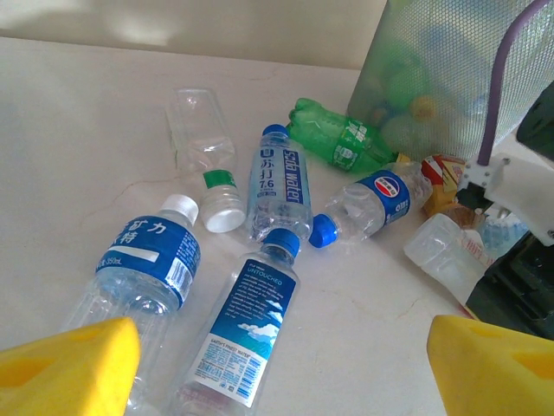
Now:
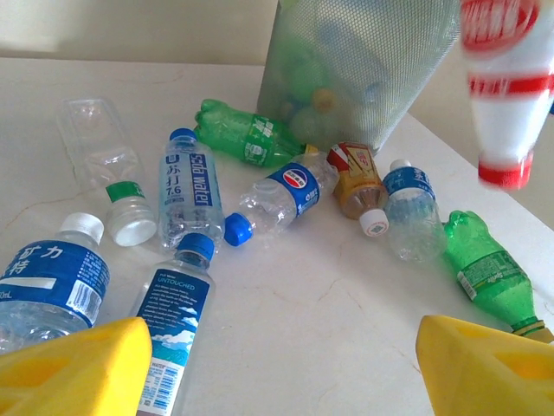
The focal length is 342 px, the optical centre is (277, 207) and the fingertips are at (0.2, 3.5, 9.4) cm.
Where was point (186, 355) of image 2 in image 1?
[270, 349]
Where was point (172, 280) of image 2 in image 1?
[261, 272]
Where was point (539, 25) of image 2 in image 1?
out of view
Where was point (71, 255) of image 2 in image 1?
[172, 233]
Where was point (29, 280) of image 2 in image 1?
[137, 250]
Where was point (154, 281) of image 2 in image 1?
[244, 270]
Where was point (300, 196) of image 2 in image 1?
[391, 205]
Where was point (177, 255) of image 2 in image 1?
[263, 248]
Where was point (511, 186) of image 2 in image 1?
out of view
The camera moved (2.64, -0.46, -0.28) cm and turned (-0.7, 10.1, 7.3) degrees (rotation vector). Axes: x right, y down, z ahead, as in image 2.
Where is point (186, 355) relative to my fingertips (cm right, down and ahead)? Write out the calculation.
In image 1: (270, 349)
Lens distortion: small
With the camera's turn undone = (270, 349) rotated by (0.7, -10.1, -7.3) degrees = (227, 350)
Disparity in x = 227 - 186 = 41 px
Pixels from centre = 227 - 277 = -50 px
Depth = (focal length × move right - pixels from centre × move ahead) / disparity = (342 × 2.64 - (-50) × (-0.28)) / 41 = (902.88 - 14) / 41 = 888.88 / 41 = 21.7 cm
Right of the camera = (x - centre x) × depth / focal length = (186 - 277) × 21.7 / 342 = -5.8 cm
Down from the camera = (y - centre y) × depth / focal length = (355 - 207) × 21.7 / 342 = 9.4 cm
From the fingertips = (right, down, depth) - fingertips = (-5.8, 9.4, 21.7) - (0.2, 3.5, 9.4) = (-6.0, 5.9, 12.3) cm
Would closing now pinch that exact spot? no
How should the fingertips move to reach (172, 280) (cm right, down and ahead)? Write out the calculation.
In image 1: (261, 272)
Lens distortion: small
With the camera's turn undone = (261, 272) rotated by (0.7, -10.1, -7.3) degrees = (208, 274)
Disparity in x = 208 - 172 = 36 px
Pixels from centre = 208 - 277 = -69 px
Depth = (focal length × move right - pixels from centre × move ahead) / disparity = (342 × 2.64 - (-69) × (-0.28)) / 36 = (902.88 - 19.32) / 36 = 883.56 / 36 = 24.5 cm
Right of the camera = (x - centre x) × depth / focal length = (172 - 277) × 24.5 / 342 = -7.5 cm
Down from the camera = (y - centre y) × depth / focal length = (280 - 207) × 24.5 / 342 = 5.2 cm
From the fingertips = (right, down, depth) - fingertips = (-7.5, 5.2, 24.5) - (0.2, 3.5, 9.4) = (-7.7, 1.7, 15.1) cm
Would closing now pinch that exact spot? no
